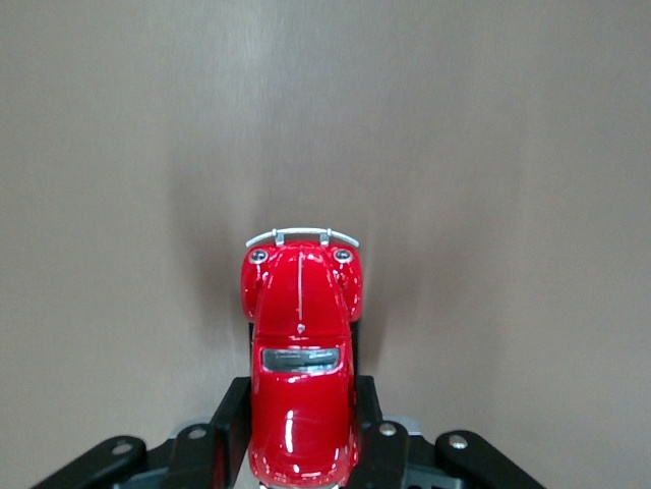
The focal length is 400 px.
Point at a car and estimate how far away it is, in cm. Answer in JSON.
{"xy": [301, 280], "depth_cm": 13.9}
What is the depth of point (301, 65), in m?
0.152
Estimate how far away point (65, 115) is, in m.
0.150
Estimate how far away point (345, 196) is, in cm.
16.1
